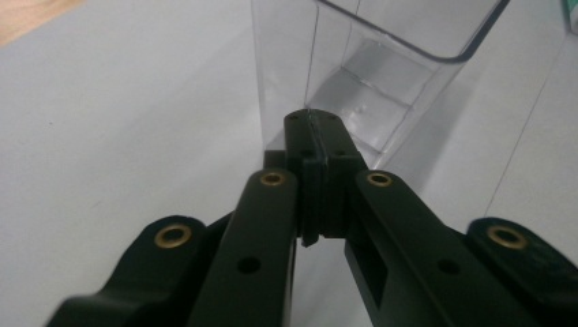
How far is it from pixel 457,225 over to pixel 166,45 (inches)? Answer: My estimate is 8.3 in.
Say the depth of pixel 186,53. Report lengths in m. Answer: Somewhere near 0.199 m.
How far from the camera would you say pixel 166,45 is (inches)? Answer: It's 8.0 in away.
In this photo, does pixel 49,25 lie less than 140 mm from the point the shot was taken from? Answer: no
